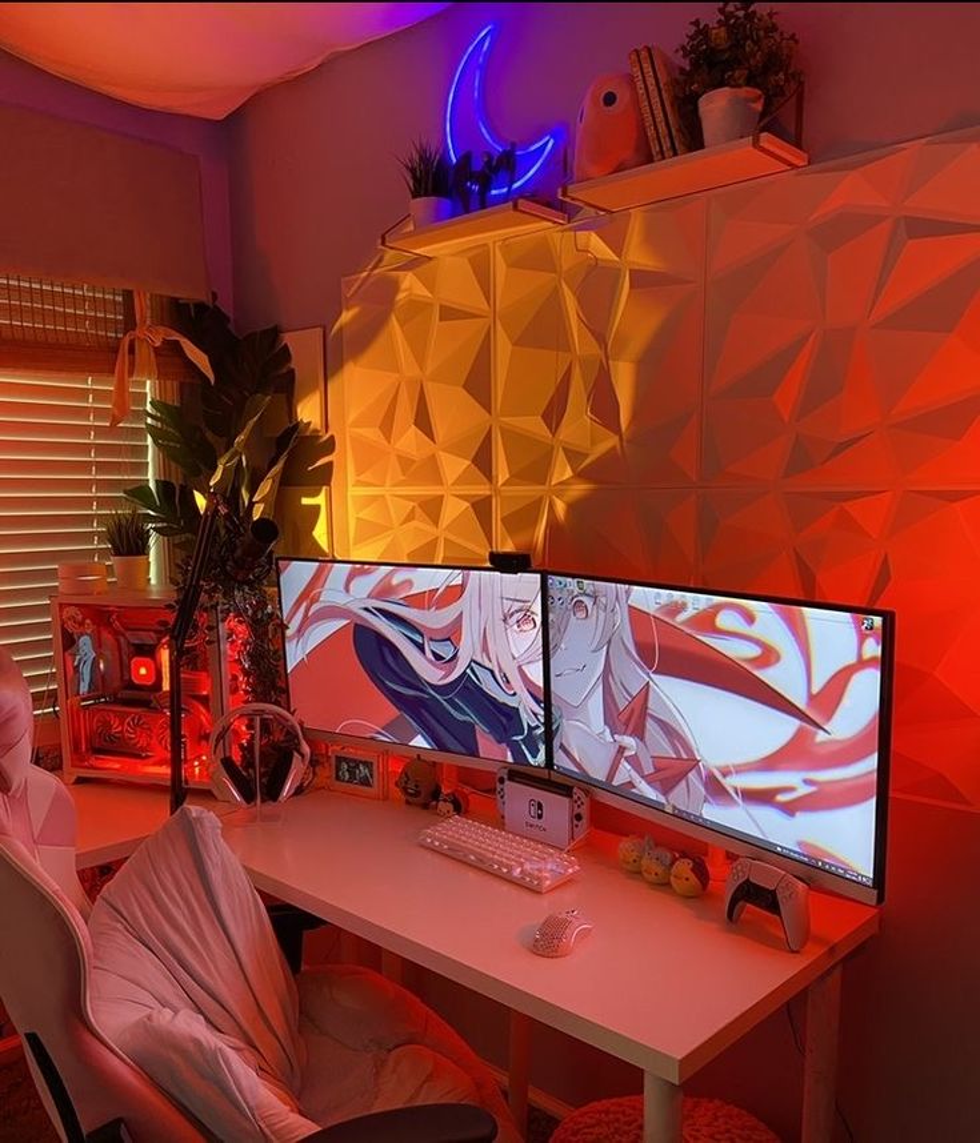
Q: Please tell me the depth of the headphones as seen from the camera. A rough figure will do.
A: The headphones sits about 2.7 metres away.
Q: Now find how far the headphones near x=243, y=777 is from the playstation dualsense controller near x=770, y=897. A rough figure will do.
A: Close to 1.1 metres.
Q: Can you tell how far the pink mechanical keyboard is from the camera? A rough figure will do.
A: Estimated at 2.4 metres.
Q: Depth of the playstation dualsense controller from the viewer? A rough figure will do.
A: It's 2.1 metres away.
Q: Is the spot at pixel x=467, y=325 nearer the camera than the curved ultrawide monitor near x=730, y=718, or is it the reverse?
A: The curved ultrawide monitor near x=730, y=718 is nearer the lens.
